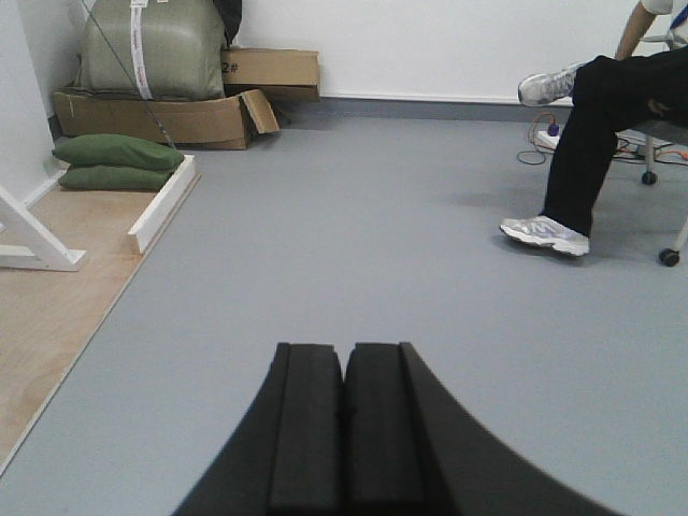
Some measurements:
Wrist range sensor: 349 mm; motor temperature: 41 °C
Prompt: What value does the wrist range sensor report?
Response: 349 mm

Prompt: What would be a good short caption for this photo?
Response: Gripper facing an open grey floor indoors

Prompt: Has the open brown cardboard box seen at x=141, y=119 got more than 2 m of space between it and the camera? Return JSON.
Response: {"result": true}

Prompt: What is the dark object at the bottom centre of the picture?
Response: It is the pair of black gripper fingers.

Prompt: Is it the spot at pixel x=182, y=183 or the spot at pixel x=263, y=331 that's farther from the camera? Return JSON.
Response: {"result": "spot at pixel x=182, y=183"}

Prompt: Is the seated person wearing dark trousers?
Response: Yes, dark trousers.

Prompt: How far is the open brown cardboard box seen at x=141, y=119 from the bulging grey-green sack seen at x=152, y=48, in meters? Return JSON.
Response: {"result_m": 0.33}

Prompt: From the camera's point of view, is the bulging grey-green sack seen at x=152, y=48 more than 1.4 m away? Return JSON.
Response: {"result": true}

